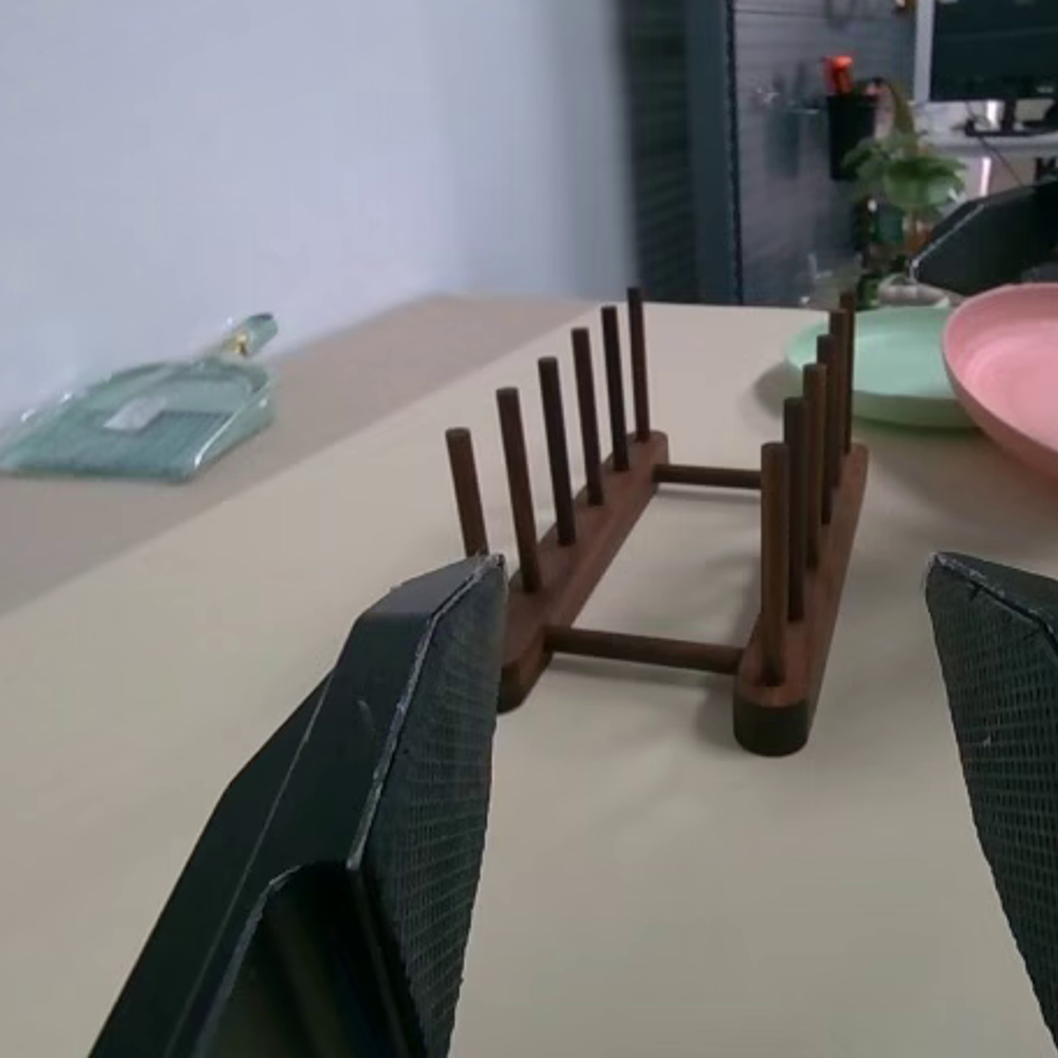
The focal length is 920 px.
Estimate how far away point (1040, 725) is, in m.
0.077
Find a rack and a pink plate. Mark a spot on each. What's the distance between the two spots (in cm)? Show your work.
Rack: pixel (808, 479), depth: about 30.0 cm
Pink plate: pixel (1052, 379), depth: about 50.4 cm
Gap in the image plane: about 18.5 cm
Depth gap = 50.4 - 30.0 = 20.4 cm
Straight-line distance = sqrt(gap in the image plane^2 + depth gap^2) = sqrt(18.5^2 + 20.4^2) = 27.5 cm
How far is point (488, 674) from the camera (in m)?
0.095
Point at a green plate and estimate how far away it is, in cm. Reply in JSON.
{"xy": [906, 356], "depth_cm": 60.7}
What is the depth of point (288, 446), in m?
0.560
